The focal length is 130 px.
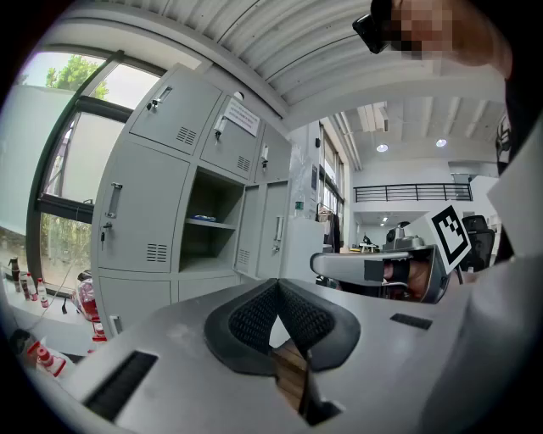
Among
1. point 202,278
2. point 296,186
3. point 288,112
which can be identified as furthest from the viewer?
point 288,112

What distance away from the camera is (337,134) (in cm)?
398.9

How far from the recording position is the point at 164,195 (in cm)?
36.0

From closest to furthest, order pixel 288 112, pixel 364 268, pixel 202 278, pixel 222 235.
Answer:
pixel 364 268, pixel 202 278, pixel 222 235, pixel 288 112

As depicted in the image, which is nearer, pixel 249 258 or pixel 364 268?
pixel 364 268

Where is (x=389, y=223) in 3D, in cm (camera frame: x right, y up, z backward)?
(548.7, -31.1, -487.2)

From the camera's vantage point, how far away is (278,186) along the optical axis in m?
0.524

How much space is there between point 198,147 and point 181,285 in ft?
1.802

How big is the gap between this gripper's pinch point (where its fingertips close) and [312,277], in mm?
1055

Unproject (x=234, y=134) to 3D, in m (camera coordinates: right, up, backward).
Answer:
(-0.193, 0.412, -0.559)

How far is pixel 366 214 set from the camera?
539.7cm

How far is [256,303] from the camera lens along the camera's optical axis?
0.074 m

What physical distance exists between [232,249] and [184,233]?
1.207ft

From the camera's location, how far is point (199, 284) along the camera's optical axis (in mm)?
445

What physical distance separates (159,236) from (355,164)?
7588 mm

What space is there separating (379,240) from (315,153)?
5.566 meters

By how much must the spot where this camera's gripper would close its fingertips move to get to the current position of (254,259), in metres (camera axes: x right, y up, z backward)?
(-0.087, -0.124, -0.398)

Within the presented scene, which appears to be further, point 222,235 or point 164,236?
point 222,235

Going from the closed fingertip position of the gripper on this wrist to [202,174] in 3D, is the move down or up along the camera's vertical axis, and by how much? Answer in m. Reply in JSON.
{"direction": "up", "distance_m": 0.242}

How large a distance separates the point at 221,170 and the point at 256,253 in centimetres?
38.7

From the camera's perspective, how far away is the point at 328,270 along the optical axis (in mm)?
128

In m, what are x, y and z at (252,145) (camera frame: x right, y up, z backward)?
(-0.116, 0.394, -0.647)

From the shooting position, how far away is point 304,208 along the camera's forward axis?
973 mm

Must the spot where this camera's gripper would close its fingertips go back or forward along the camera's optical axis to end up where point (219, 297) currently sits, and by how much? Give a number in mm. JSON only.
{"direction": "back", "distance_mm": 41}

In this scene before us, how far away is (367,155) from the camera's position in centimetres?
522.8

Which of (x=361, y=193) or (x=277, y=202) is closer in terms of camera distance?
(x=277, y=202)

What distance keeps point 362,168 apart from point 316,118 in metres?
6.073
